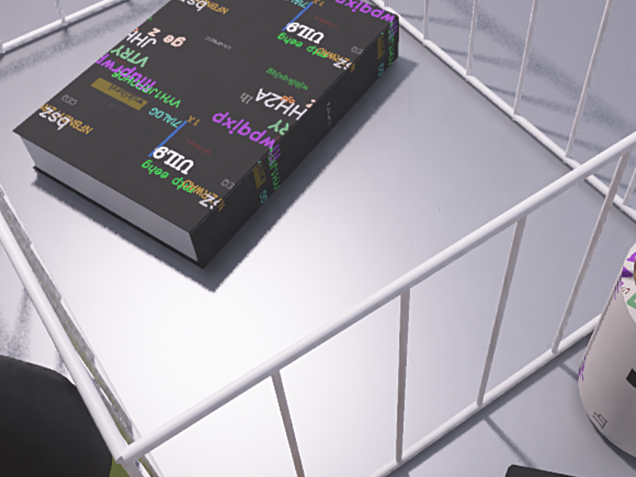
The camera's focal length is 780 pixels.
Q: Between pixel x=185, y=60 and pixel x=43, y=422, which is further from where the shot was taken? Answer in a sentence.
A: Pixel x=185, y=60 is farther.
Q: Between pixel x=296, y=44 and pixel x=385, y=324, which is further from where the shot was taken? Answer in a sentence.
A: Pixel x=296, y=44 is farther.
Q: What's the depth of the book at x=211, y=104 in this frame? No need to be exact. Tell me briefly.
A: Roughly 48 cm.
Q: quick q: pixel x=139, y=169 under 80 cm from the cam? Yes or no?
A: yes
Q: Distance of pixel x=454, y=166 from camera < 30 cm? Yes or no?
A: no
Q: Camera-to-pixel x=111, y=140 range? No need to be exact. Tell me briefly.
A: 47 cm, roughly.
